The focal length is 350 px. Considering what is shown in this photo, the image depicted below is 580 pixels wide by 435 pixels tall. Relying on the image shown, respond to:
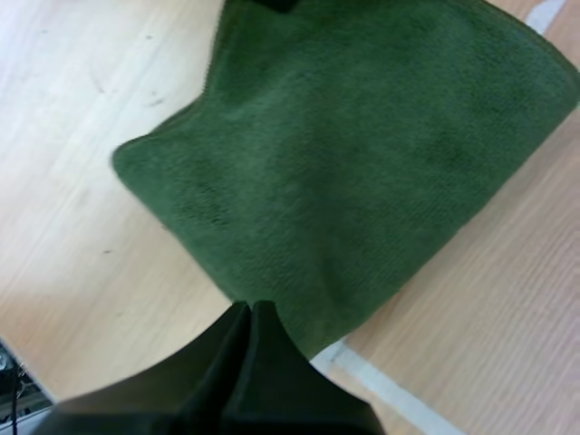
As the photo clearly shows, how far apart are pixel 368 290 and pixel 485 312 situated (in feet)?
0.178

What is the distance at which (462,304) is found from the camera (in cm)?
16.6

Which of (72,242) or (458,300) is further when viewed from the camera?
(72,242)

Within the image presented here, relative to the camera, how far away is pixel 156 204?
0.202 metres

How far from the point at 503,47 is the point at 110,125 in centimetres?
22.4

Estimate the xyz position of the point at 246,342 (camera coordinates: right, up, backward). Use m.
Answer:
(-0.013, -0.033, -0.095)

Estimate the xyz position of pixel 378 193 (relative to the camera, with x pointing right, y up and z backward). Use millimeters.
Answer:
(43, 14, -178)

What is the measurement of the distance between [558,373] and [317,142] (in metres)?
0.152

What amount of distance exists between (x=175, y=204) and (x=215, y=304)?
59 millimetres

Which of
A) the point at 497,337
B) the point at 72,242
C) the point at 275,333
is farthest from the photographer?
the point at 72,242

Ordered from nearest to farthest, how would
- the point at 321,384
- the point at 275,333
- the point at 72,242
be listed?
the point at 321,384, the point at 275,333, the point at 72,242

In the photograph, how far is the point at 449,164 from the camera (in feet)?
0.555

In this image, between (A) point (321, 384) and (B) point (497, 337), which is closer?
(A) point (321, 384)

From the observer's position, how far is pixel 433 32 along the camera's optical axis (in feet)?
0.559

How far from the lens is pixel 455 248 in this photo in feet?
0.555

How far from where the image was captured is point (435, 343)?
16.7cm

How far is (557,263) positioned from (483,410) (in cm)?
7.5

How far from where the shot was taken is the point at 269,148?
0.180 meters

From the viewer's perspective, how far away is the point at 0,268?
237mm

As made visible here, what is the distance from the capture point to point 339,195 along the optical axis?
0.596ft

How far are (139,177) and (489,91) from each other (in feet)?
0.622

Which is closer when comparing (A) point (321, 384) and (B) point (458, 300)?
(A) point (321, 384)

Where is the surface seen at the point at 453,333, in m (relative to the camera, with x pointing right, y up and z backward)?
(0.076, -0.053, -0.166)
